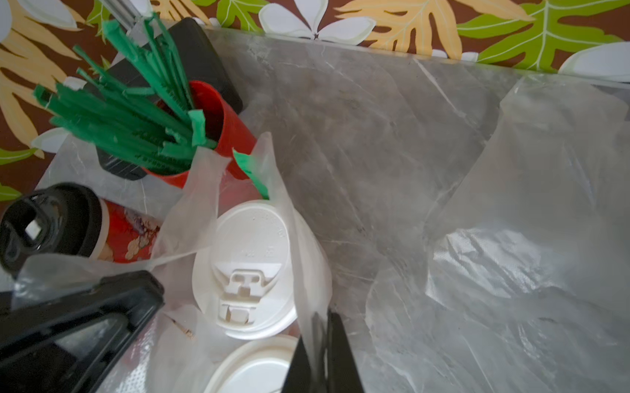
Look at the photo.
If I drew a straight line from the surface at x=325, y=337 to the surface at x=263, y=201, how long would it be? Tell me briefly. distance from the surface at x=325, y=337 to the surface at x=263, y=201 is roughly 99 millimetres
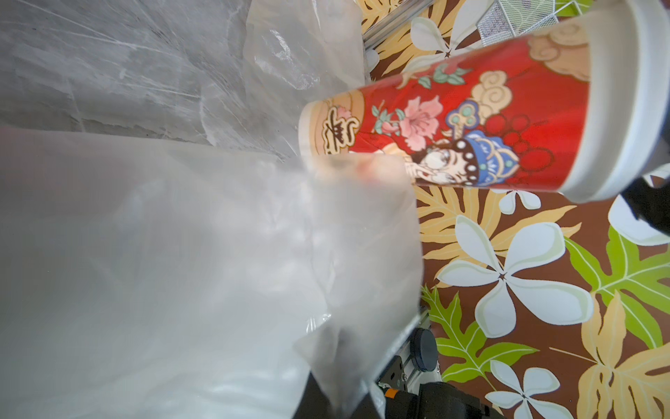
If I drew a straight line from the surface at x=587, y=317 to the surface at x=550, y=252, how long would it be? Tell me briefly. distance from the surface at x=587, y=317 to the surface at x=550, y=252 is roughly 117 millimetres
